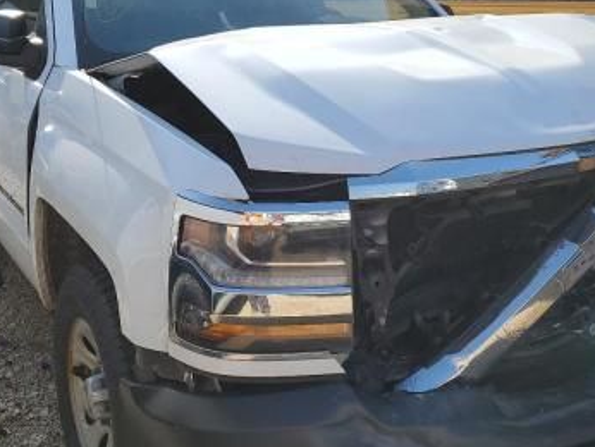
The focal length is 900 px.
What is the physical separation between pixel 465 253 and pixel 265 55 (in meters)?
0.73

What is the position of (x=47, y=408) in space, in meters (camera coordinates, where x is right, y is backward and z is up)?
(-0.99, -3.56, -0.73)

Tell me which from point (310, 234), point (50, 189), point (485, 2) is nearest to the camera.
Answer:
point (310, 234)

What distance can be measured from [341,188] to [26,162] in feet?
4.98

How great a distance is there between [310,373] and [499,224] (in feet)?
2.30

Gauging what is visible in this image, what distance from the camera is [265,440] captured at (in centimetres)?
196

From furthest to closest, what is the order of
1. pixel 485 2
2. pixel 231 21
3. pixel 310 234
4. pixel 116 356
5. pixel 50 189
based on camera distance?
pixel 485 2 > pixel 231 21 > pixel 50 189 > pixel 116 356 > pixel 310 234

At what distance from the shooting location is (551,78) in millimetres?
2372

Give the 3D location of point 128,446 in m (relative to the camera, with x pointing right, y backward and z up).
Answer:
(-0.44, -2.34, -0.57)

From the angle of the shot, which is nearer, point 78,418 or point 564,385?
point 564,385

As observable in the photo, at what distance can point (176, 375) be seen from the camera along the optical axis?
2.12 meters

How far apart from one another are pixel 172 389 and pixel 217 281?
0.98 feet

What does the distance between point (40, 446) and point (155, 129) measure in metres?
1.61

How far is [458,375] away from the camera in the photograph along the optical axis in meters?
2.14

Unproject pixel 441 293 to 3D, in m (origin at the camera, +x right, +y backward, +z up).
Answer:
(0.36, -2.34, -0.18)

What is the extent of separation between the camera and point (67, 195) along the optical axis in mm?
2634

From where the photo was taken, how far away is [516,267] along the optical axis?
2.37m

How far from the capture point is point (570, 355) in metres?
2.34

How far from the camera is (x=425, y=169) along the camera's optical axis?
2.06m

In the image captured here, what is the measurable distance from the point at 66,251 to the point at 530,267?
1.57 m

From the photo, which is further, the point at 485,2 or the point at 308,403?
the point at 485,2

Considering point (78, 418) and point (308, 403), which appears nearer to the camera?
point (308, 403)

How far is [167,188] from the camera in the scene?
2094mm
